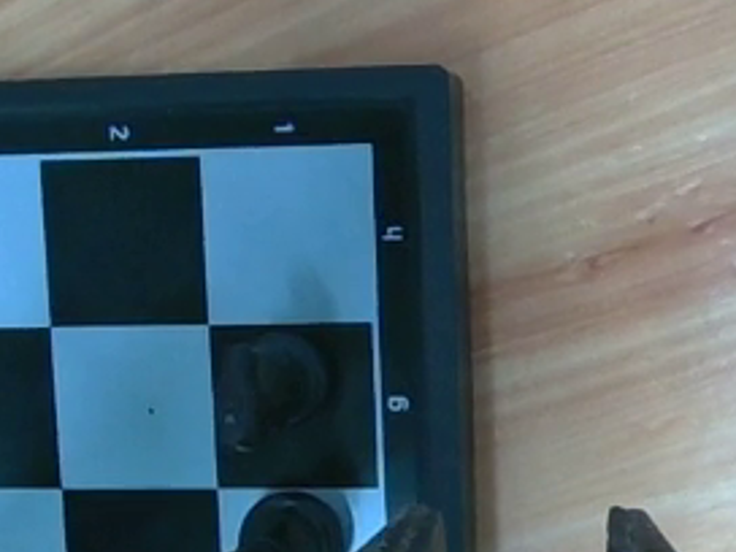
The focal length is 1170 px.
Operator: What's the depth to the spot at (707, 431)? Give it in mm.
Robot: about 221 millimeters
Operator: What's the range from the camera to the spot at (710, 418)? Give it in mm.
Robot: about 221 millimeters
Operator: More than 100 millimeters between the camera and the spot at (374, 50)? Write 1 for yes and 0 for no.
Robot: 1
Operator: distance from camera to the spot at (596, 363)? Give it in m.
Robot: about 0.227 meters
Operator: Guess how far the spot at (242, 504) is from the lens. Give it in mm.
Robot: about 228 millimeters
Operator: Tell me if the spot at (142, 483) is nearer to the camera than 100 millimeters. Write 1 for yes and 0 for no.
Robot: 0
